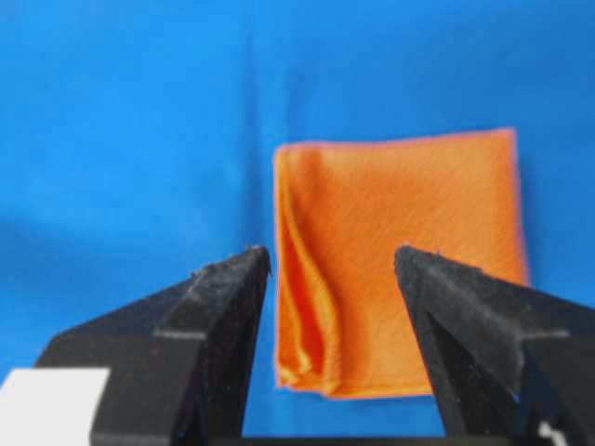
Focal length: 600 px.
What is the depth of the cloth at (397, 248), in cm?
36.3
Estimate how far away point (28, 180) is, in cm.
39.3
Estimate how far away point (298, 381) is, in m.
0.329
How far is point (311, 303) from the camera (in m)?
0.346
